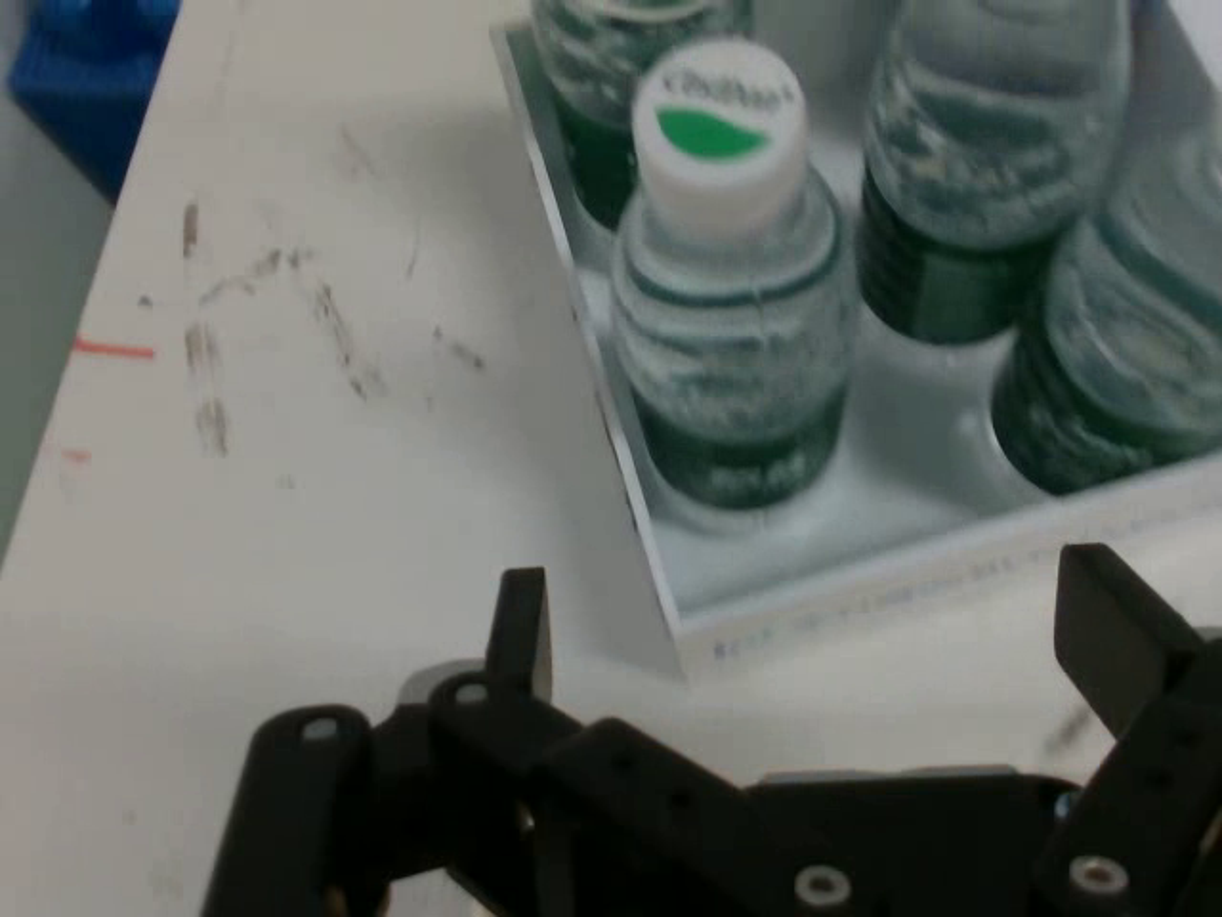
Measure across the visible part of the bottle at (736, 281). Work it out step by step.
Real size: about 5.3 cm
Opposite edges: (613, 281), (852, 281)
Apparent size = 852 - 613 = 239 px
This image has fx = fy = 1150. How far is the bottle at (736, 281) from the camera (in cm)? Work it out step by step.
Depth = focal length * real size / apparent size = 1150 * 5.3 / 239 = 25.5 cm
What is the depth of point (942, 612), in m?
0.35
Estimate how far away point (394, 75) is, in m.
0.45
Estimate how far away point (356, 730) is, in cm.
12.9
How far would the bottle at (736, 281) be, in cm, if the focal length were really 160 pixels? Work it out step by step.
Depth = focal length * real size / apparent size = 160 * 5.3 / 239 = 3.5 cm
